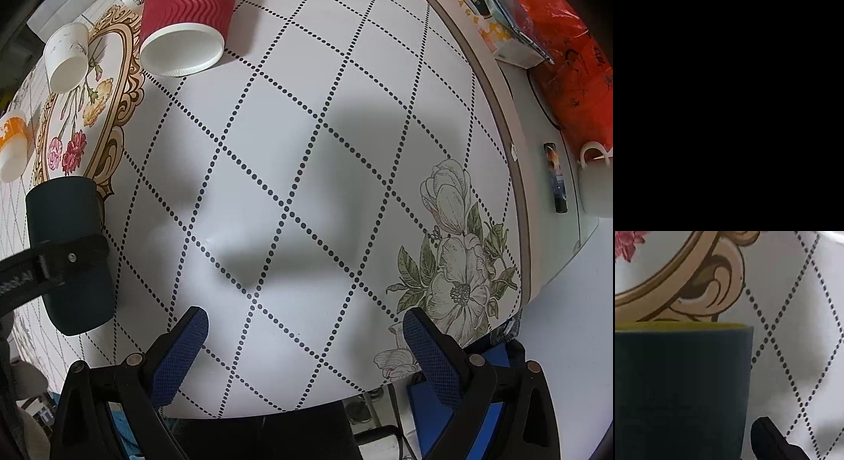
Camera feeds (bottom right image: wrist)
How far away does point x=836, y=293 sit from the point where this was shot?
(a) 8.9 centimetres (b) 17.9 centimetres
(b)
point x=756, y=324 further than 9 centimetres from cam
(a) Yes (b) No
(a)
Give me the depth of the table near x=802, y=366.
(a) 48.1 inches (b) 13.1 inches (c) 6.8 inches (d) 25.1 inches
(c)
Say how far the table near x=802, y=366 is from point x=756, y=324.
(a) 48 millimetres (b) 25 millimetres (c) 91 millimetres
(a)
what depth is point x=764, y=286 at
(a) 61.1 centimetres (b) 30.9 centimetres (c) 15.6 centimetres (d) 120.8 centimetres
(c)
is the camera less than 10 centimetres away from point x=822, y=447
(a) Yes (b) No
(b)
